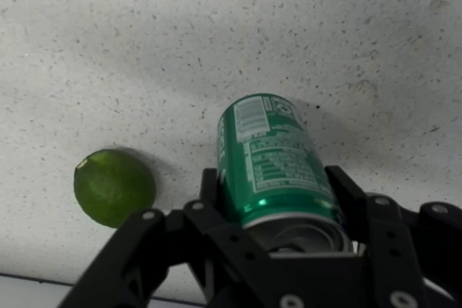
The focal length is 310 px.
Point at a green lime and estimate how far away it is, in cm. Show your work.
Location: (114, 184)
Opposite edges: (80, 206), (144, 165)
Apparent size = √((144 - 80)² + (206 - 165)²) = 76 px
Real size ≈ 5.6 cm
Distance from the camera = focal length × real size / apparent size = 310 × 5.6 / 76 = 22.8 cm
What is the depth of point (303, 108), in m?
0.237
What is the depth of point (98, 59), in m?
0.217
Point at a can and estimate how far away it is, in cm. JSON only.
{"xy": [278, 200], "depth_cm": 12.4}
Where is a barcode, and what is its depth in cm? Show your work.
Location: (250, 112)
Opposite edges: (235, 122), (266, 113)
Apparent size = √((266 - 235)² + (122 - 113)²) = 32 px
Real size ≈ 1.7 cm
Distance from the camera = focal length × real size / apparent size = 310 × 1.7 / 32 = 16.5 cm
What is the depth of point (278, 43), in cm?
20.8
